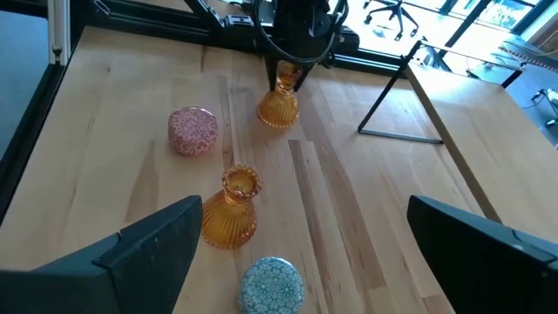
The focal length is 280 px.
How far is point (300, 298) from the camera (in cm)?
27.2
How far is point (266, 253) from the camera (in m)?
0.33
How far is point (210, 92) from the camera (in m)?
0.46
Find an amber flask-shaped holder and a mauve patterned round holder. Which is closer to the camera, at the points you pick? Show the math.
Amber flask-shaped holder: pixel (229, 213), depth ≈ 29.6 cm
Mauve patterned round holder: pixel (193, 122), depth ≈ 36.4 cm
Compare the depths: 29.6 < 36.4
Answer: amber flask-shaped holder
